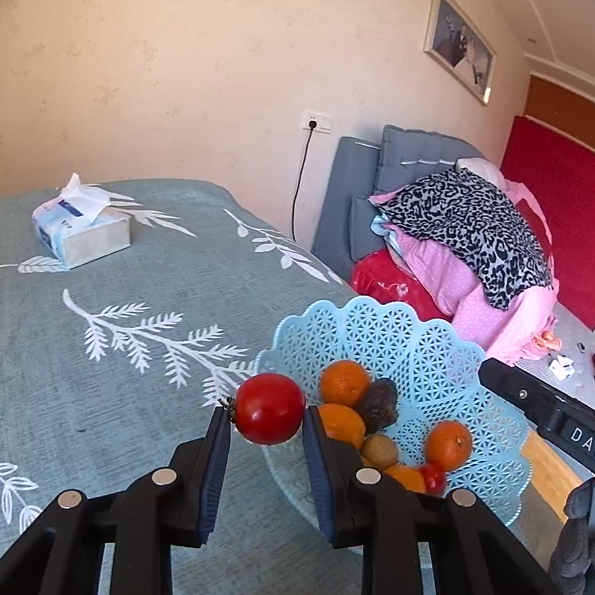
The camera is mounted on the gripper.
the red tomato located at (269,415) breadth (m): 0.03
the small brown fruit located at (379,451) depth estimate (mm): 192
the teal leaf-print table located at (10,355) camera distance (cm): 21
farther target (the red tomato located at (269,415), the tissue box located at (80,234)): tissue box
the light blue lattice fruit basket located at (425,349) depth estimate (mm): 263
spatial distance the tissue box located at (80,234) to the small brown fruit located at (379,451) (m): 0.35
